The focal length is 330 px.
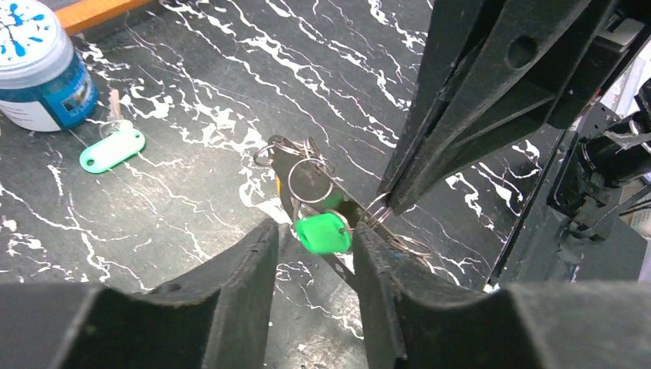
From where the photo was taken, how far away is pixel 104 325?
0.120 feet

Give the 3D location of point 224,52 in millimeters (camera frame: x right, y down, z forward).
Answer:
(-95, -135, 329)

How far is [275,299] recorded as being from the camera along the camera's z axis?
0.25 m

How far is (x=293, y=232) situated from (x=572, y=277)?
0.27 metres

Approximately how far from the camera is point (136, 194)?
0.831 feet

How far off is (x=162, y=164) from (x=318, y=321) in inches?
6.88

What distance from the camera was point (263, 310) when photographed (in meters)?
0.12

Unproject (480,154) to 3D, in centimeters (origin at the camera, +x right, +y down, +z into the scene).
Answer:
(7.2, -1.5, 14.9)

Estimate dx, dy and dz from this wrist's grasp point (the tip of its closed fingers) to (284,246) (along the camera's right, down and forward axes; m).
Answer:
(-0.026, 0.029, 0.115)

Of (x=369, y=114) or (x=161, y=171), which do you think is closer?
(x=161, y=171)

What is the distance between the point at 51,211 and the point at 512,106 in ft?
0.96

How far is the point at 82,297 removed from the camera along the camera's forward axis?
0.03 meters

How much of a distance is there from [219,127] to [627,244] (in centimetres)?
43.8

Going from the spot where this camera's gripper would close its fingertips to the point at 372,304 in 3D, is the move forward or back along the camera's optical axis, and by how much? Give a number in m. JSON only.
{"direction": "back", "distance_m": 0.048}

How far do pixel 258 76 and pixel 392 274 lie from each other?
0.29 metres

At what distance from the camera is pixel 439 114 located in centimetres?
12.7

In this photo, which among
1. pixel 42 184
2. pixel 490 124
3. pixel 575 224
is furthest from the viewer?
pixel 575 224

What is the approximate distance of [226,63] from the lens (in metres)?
0.33

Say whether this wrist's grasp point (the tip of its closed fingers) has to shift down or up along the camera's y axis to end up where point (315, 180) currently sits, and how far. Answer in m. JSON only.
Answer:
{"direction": "up", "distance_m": 0.022}

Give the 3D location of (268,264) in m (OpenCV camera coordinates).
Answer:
(-0.020, 0.029, 0.127)

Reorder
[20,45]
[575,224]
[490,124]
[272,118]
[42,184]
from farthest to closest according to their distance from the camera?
[575,224] → [272,118] → [42,184] → [20,45] → [490,124]

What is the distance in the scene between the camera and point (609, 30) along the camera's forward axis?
0.357 ft

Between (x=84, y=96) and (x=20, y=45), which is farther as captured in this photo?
(x=84, y=96)

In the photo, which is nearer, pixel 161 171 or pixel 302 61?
pixel 161 171

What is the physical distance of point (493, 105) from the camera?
133mm

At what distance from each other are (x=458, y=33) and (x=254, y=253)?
0.328ft

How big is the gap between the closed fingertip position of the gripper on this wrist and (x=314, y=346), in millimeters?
133
